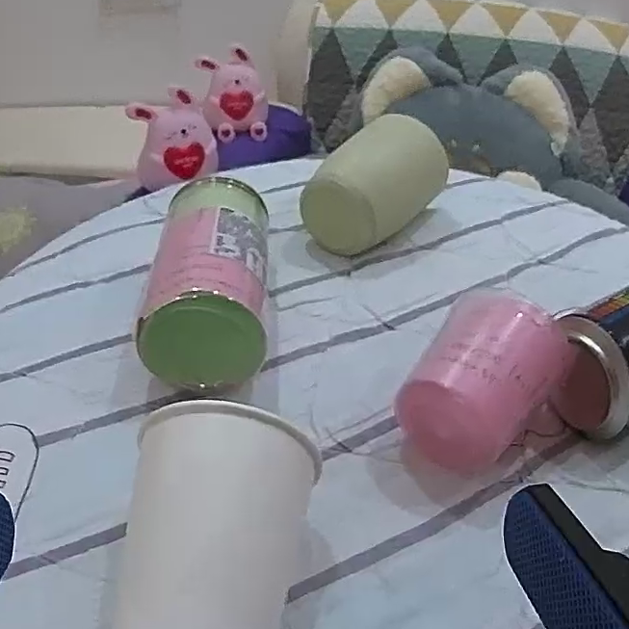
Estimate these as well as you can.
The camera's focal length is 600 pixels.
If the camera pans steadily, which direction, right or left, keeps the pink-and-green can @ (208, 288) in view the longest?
left

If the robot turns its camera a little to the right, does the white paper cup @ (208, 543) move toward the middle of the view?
no

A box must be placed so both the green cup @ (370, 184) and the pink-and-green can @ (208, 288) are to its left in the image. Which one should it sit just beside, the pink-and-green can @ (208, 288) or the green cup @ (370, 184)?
the green cup

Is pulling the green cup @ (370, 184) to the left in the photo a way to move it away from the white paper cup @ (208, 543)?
no

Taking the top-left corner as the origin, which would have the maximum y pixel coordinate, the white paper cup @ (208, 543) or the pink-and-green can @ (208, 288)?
the white paper cup

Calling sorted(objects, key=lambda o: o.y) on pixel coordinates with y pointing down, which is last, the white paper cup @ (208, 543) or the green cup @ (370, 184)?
the white paper cup

